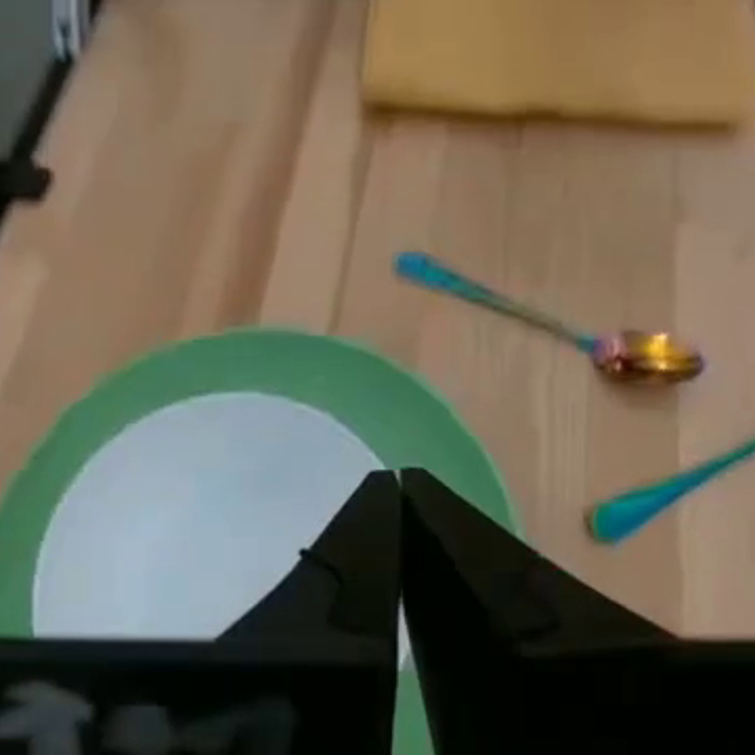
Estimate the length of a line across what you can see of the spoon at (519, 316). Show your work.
Actual size ≈ 16.4 cm
Opposite edges: (402, 278), (695, 375)
Size in pixels = √((695 - 402)² + (375 - 278)²) = 309 px
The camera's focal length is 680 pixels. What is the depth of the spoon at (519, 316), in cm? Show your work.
Distance from the camera = focal length · actual size / size in pixels = 680 · 16.4 / 309 = 36.1 cm
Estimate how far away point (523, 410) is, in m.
0.362
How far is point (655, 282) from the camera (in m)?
0.387
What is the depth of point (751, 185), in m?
0.409
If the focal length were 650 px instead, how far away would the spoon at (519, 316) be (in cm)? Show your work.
Distance from the camera = focal length · actual size / size in pixels = 650 · 16.4 / 309 = 34.5 cm
